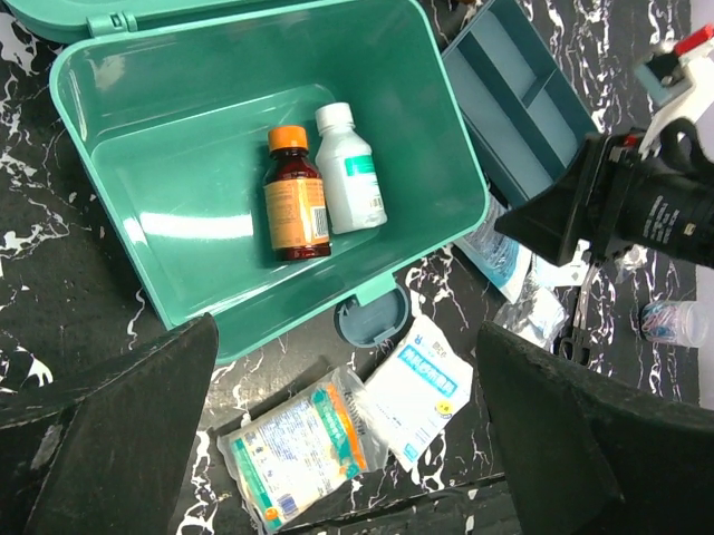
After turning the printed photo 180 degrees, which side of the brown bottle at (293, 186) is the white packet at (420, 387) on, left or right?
left
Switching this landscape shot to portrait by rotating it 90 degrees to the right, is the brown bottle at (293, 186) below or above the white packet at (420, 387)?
above
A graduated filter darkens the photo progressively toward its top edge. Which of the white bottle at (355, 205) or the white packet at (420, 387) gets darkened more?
the white bottle
